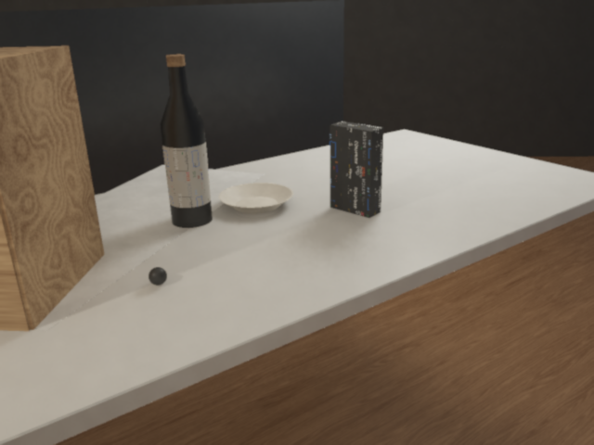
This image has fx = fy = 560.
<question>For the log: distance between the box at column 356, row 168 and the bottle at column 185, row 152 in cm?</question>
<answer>31.1 centimeters</answer>
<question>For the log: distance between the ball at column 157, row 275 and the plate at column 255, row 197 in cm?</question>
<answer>39.4 centimeters</answer>
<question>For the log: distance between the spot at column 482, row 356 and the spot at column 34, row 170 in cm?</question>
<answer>168.2 centimeters</answer>
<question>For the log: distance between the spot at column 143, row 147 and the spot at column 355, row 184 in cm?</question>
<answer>75.8 centimeters</answer>
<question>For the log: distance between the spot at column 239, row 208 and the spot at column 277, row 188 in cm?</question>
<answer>13.0 centimeters</answer>
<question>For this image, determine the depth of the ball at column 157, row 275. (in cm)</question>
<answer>80.3 centimeters</answer>
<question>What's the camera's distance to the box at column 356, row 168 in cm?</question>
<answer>102.5 centimeters</answer>
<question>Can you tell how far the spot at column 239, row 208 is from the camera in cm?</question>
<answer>105.7 centimeters</answer>
